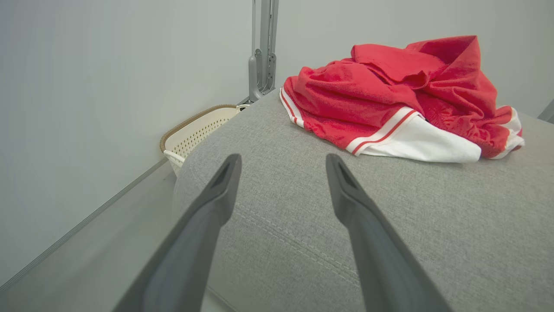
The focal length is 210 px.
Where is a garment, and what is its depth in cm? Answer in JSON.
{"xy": [390, 95], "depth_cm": 23.4}
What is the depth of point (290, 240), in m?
0.193
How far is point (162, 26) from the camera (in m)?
0.476
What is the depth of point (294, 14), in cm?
82.5
